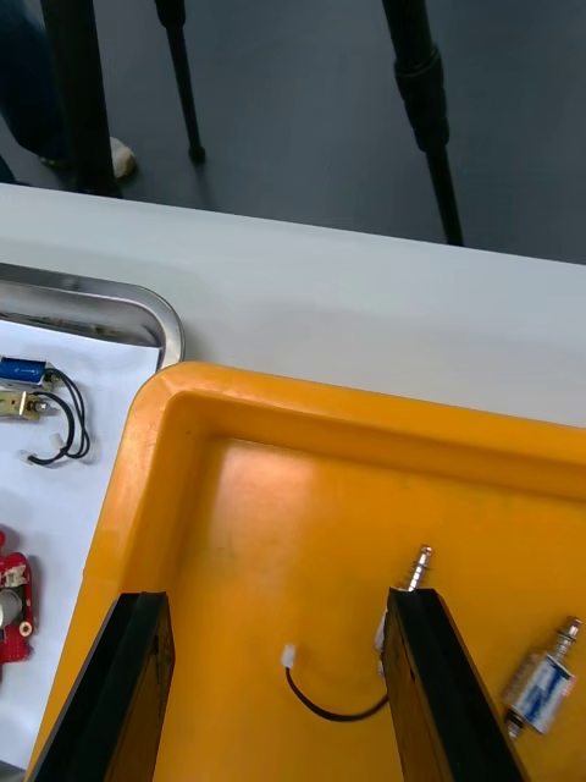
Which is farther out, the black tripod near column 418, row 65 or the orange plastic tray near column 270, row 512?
The black tripod
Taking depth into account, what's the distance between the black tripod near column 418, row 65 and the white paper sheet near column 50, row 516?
59.0 centimeters
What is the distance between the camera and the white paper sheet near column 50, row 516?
26.3 centimeters
